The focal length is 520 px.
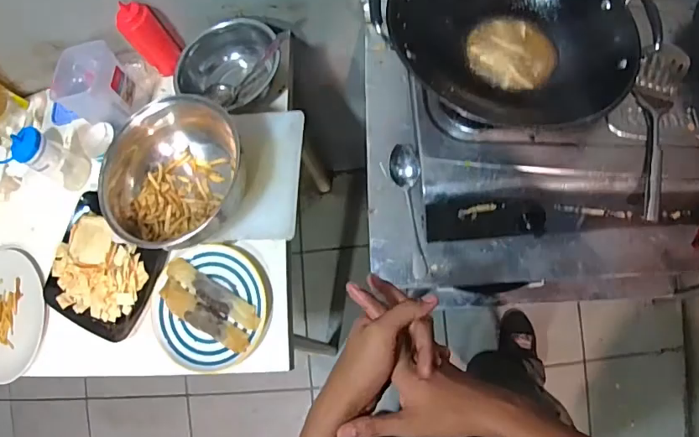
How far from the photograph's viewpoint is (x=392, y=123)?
78.4 cm

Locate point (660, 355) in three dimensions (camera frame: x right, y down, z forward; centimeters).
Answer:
(96.6, 39.8, 135.4)

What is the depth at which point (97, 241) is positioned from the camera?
32.19 inches

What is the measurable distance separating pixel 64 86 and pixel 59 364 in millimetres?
545

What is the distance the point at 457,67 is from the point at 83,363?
2.479ft

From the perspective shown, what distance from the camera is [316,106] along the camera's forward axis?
151.4cm

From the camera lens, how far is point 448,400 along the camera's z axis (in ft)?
1.295

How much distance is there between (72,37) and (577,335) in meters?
1.512

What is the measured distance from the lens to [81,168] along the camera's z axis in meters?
0.900

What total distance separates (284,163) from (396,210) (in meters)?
0.179

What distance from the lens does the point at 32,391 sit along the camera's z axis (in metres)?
1.558

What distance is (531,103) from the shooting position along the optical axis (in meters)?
0.604

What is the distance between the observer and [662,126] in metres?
0.626

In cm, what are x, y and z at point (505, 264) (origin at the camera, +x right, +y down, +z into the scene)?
(22.6, 6.4, 72.4)

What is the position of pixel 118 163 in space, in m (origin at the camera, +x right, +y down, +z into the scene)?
(-0.339, -0.091, 0.706)

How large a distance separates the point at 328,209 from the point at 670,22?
111.6 cm

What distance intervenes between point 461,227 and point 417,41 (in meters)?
0.252

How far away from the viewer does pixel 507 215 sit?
0.663 metres
